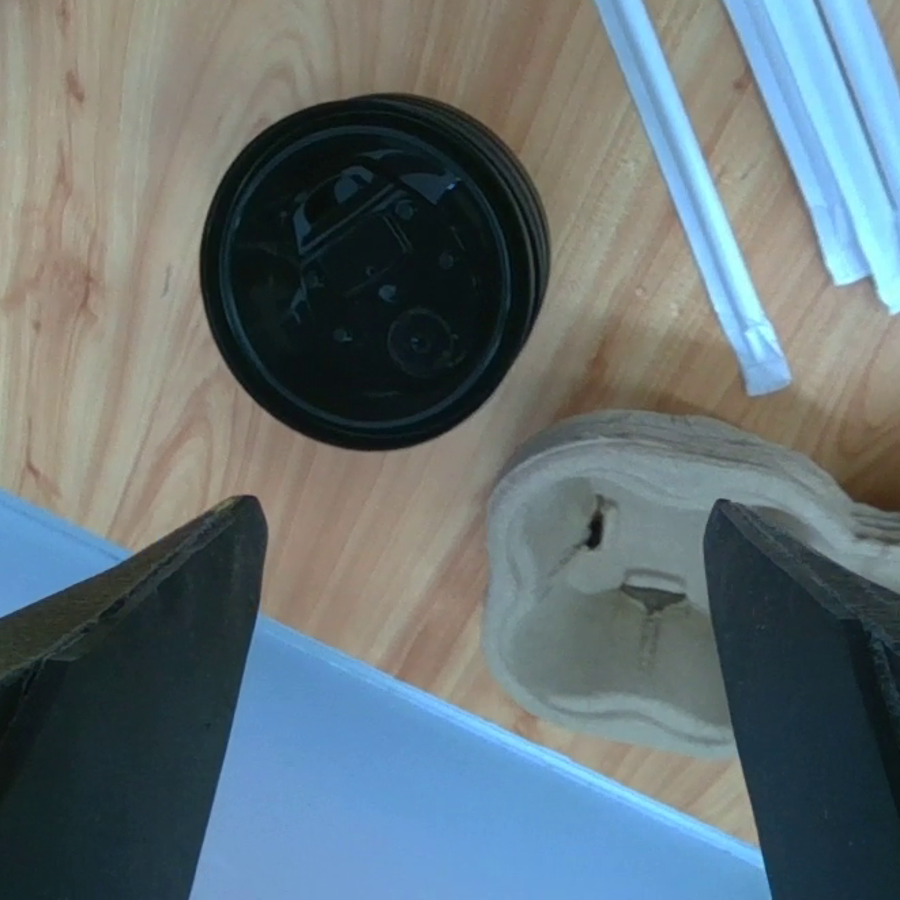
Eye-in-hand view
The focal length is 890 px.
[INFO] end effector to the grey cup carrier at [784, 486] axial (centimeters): 5.2
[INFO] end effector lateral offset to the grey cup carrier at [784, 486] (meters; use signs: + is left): -0.076
